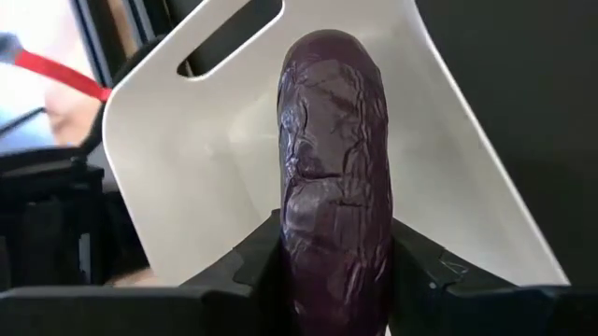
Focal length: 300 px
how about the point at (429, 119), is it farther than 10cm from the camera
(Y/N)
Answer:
Y
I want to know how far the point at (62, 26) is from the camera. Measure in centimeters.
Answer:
27cm
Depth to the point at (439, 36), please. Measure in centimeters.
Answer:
15cm
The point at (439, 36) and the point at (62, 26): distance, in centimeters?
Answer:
31cm
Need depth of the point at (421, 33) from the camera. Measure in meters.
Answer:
0.15m
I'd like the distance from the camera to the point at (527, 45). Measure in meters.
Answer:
0.14m
